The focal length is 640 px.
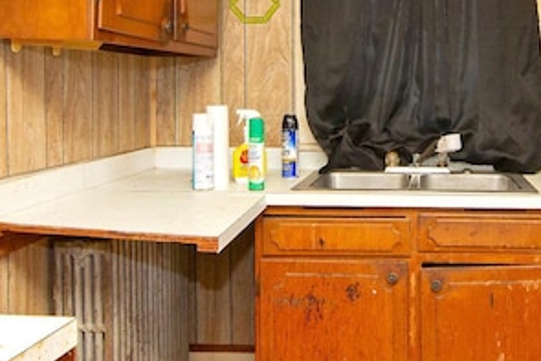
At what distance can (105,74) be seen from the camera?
2.35 metres

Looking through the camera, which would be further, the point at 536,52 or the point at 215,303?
the point at 215,303

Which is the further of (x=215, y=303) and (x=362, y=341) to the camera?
(x=215, y=303)

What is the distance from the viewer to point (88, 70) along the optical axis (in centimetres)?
223

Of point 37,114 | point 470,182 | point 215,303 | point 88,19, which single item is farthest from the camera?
point 215,303

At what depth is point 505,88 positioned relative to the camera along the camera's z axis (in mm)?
2324

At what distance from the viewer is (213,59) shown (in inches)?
104

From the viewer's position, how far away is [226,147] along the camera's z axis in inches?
87.4

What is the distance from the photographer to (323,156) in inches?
103

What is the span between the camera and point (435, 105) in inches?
94.2

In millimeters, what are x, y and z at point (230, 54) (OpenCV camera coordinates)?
(-161, -519, 2625)

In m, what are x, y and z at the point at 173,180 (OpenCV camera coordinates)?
(-0.35, -0.01, 2.45)

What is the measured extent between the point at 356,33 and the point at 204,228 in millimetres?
1142

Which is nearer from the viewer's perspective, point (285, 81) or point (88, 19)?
point (88, 19)

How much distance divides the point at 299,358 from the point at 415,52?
118 cm

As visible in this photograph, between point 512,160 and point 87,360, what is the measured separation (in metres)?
1.57

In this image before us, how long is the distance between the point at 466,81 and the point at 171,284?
4.32 ft

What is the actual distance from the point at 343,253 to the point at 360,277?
9cm

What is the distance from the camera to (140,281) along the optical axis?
7.09ft

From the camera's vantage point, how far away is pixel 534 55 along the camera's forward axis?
90.1 inches

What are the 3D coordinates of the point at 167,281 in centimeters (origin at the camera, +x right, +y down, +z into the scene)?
(-34, 34, 238)

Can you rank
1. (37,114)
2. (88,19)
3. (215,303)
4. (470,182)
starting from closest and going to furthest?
(88,19) < (37,114) < (470,182) < (215,303)

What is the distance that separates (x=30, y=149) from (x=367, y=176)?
45.5 inches
